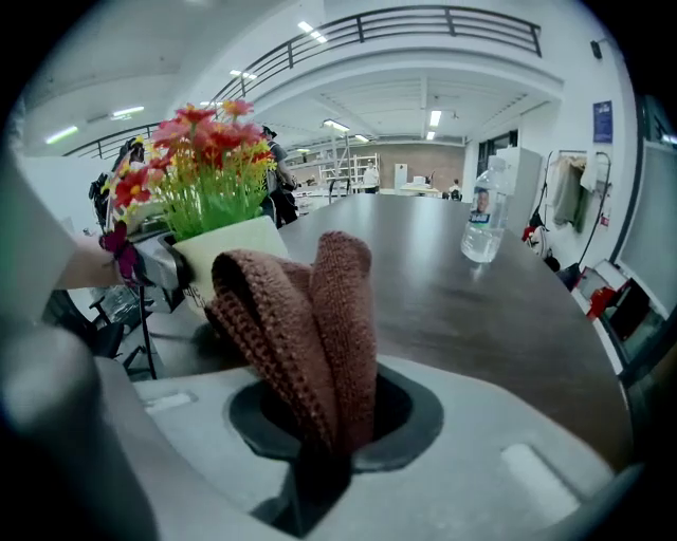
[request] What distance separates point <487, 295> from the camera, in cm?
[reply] 20.1 cm.
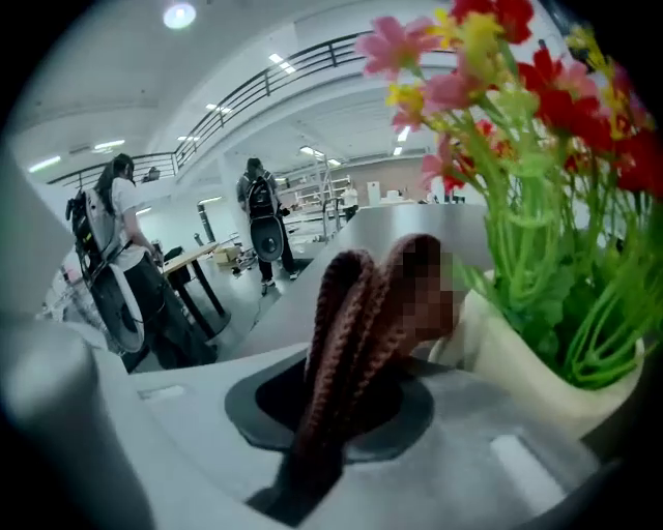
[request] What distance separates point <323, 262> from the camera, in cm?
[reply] 31.4 cm.
